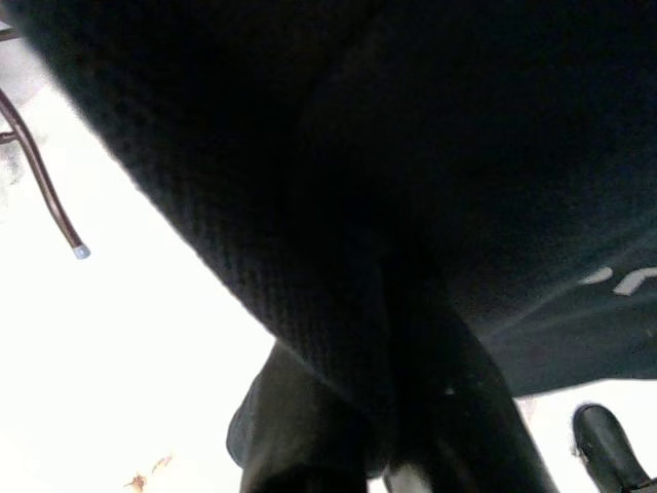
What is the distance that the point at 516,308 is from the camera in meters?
0.091

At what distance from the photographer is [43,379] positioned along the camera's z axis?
706 mm

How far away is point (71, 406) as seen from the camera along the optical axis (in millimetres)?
688

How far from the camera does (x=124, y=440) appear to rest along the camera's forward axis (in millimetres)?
664

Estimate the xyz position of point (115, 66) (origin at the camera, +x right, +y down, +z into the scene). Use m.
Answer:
(-0.032, -0.026, 0.061)

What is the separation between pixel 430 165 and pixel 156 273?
0.749m

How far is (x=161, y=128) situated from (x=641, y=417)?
795 millimetres

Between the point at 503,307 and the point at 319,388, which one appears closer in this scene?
the point at 319,388

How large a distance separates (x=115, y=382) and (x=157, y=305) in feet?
0.463

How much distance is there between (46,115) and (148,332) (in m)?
0.534

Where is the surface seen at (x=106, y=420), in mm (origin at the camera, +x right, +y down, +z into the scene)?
(-369, 285, 675)

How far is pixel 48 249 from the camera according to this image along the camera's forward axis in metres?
0.773

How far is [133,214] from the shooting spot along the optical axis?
0.780m

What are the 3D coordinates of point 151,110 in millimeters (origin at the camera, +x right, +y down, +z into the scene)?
(-28, -21, 65)

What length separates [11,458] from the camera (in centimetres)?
67.5

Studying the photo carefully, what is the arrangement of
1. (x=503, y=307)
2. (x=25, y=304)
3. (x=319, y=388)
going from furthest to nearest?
(x=25, y=304), (x=503, y=307), (x=319, y=388)

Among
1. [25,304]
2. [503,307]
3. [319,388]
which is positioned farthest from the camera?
[25,304]

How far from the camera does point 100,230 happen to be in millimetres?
775

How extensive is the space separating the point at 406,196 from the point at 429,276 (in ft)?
0.053

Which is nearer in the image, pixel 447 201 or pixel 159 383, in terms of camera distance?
pixel 447 201

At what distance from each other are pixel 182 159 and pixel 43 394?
827 millimetres

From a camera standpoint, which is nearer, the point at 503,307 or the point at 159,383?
the point at 503,307

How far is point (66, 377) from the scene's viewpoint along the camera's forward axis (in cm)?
70.3
